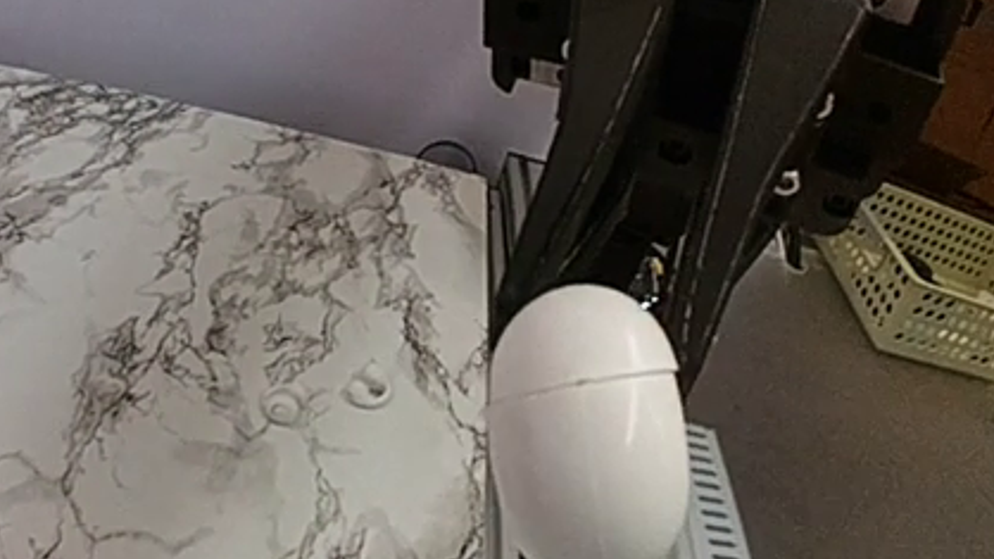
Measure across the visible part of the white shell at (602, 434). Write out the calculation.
True size ≈ 2.4 cm
Endpoints: (491, 443), (684, 428)
Size in the image = √((684 − 491)² + (443 − 428)²) = 194 px
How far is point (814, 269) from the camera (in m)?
0.71
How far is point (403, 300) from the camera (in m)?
0.53
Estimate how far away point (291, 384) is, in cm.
44.1
